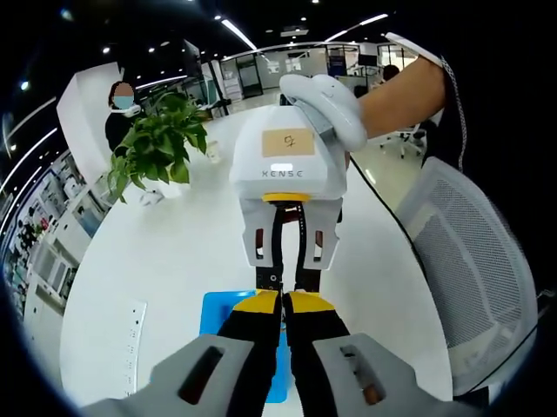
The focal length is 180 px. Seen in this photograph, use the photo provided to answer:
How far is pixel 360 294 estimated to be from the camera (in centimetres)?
25.7

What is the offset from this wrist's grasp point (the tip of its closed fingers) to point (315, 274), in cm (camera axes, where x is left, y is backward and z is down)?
(-2.5, -3.4, -0.2)

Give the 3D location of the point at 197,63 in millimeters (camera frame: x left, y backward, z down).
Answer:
(818, -1207, -1403)

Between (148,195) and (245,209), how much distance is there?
63.9cm

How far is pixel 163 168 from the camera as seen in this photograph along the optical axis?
0.434 metres

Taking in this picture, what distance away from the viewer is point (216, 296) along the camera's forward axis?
0.250m

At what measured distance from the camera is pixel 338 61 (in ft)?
13.074

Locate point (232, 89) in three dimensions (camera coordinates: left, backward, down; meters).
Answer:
(1.589, -4.858, -3.853)

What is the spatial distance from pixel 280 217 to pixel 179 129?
0.470 meters

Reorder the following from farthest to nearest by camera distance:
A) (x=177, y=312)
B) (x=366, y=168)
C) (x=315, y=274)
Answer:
1. (x=366, y=168)
2. (x=177, y=312)
3. (x=315, y=274)

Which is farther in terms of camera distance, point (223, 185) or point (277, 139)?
point (223, 185)

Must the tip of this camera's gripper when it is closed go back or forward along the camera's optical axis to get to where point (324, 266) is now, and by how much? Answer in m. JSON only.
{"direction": "forward", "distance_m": 0.033}

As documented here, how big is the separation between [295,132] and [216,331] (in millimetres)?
296

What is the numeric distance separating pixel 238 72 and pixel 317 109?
621.3cm

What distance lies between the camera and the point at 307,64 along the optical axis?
417.4 cm

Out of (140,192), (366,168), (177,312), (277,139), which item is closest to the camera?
(277,139)

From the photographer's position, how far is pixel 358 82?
12.105 ft

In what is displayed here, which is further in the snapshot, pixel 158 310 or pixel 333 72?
pixel 333 72

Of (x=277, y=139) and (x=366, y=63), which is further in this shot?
(x=366, y=63)

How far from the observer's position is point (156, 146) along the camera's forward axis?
37.8 centimetres

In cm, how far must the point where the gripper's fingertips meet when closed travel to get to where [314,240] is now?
5.2

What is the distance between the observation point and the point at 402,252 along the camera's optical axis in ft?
0.954

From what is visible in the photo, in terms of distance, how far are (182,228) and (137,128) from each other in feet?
1.225

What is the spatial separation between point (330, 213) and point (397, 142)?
104.02 inches

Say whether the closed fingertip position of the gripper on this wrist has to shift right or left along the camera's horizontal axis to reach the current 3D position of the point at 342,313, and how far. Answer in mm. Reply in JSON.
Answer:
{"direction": "right", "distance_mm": 90}

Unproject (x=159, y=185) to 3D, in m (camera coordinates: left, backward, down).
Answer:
(0.433, -0.542, -0.085)

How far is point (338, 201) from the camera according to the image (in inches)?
5.52
